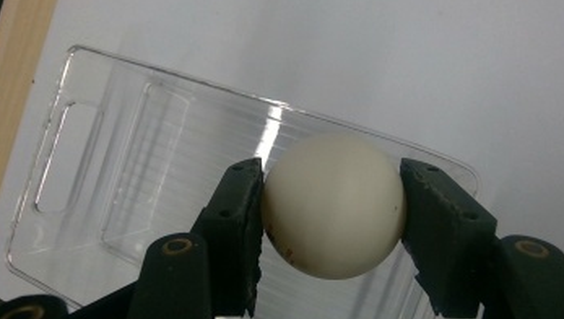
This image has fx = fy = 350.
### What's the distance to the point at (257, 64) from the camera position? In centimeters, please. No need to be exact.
29 cm

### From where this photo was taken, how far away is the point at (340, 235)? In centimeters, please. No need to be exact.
7 cm

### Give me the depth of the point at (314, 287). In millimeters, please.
262 mm

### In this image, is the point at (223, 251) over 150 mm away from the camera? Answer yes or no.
no

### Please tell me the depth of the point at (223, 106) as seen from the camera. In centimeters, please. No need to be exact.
29 cm

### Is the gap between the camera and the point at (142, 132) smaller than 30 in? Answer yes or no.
yes

